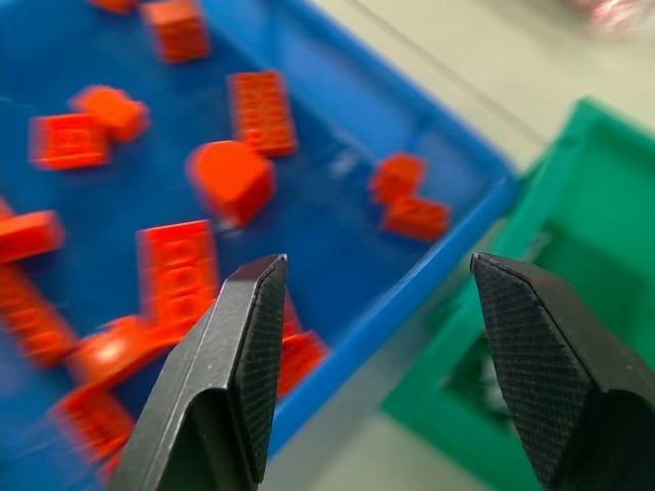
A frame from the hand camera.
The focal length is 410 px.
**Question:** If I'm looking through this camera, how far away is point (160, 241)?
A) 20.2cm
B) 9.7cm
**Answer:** A

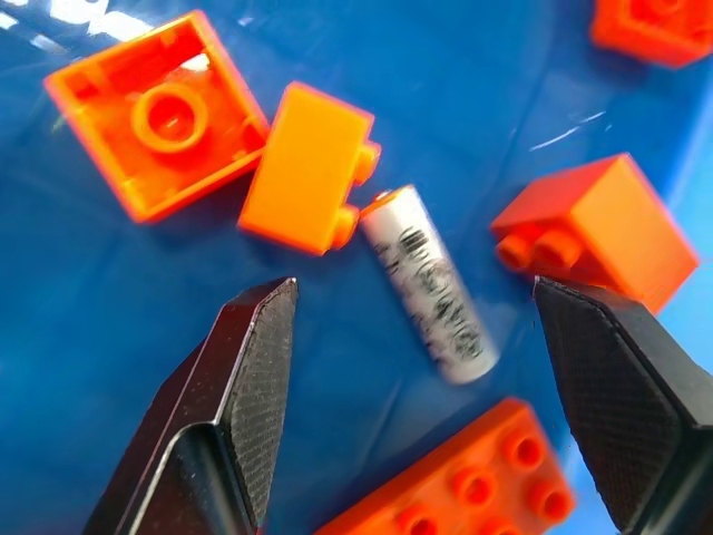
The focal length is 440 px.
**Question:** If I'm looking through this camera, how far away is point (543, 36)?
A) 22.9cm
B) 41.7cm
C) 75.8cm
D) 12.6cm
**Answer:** D

